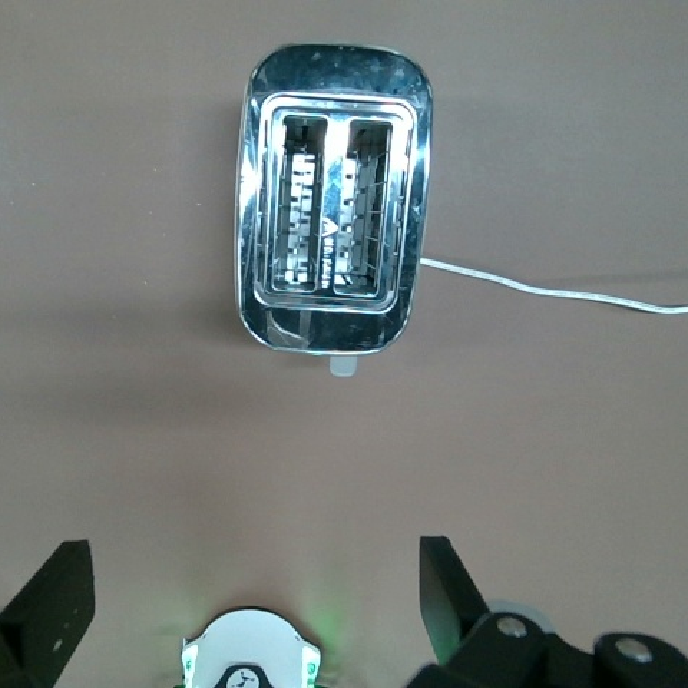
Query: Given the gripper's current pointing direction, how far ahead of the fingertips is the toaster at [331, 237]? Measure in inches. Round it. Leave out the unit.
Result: 12
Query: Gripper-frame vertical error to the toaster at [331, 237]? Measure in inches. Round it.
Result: up: 5
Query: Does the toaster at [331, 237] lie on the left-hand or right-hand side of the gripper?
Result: right
